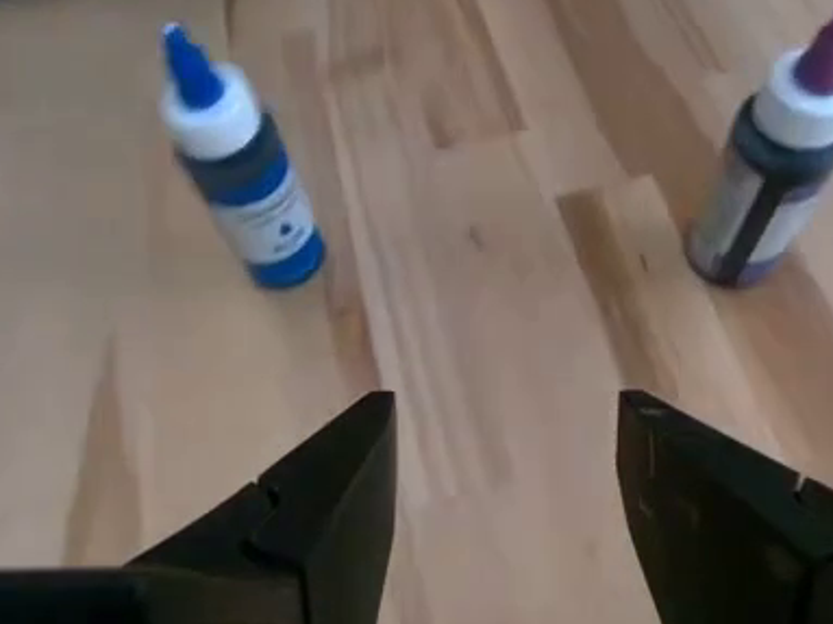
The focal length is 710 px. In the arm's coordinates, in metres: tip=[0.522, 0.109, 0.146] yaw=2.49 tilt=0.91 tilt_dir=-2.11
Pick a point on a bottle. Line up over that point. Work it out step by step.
Bottle: at (229, 151)
Going straight down, the gripper lands at: (541, 582)
Gap right in the picture ≈ -0.088 m
Gap up in the picture ≈ 0.112 m
Picture right, in the arm's axes = (cos(yaw), sin(yaw)) = (cos(2.49), sin(2.49)) = (-0.795, 0.606)
Picture up, in the arm's axes = (-sin(yaw), cos(yaw)) = (-0.606, -0.795)
Move = gap right * picture right + gap up * picture up = -0.088 * (-0.795, 0.606) + 0.112 * (-0.606, -0.795) = (0.002, -0.142) m
New position = tip + move = (0.522, 0.109) + (0.002, -0.142) = (0.524, -0.033) m
Length of the move = sqrt(0.002^2 + (-0.142)^2) = 0.142 m
Lined up to begin with (within 0.02 m)? 0.142 >= 0.02, so no
